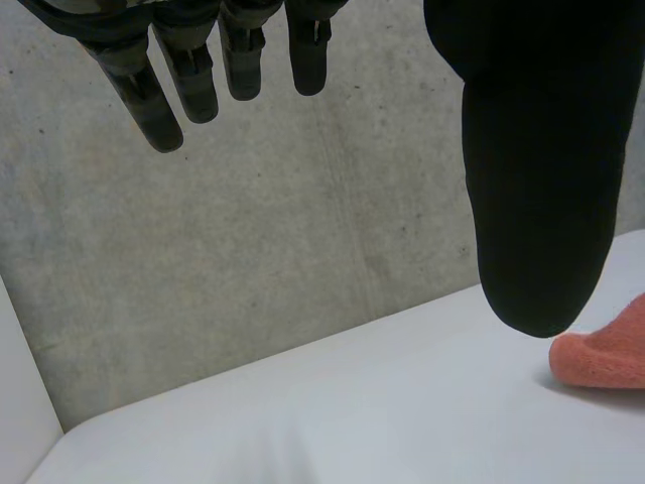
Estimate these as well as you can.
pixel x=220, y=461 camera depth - 46 cm
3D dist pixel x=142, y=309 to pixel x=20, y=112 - 36 cm
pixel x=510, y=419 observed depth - 39 cm
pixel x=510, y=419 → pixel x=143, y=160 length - 63 cm
